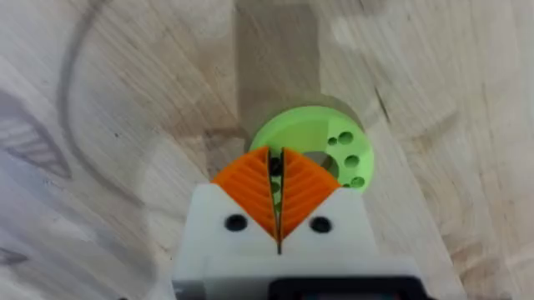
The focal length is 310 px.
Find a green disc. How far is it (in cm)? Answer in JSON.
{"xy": [309, 129], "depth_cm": 19.5}
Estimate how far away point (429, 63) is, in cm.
20.0
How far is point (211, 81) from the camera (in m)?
0.195
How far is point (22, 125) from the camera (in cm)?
19.9
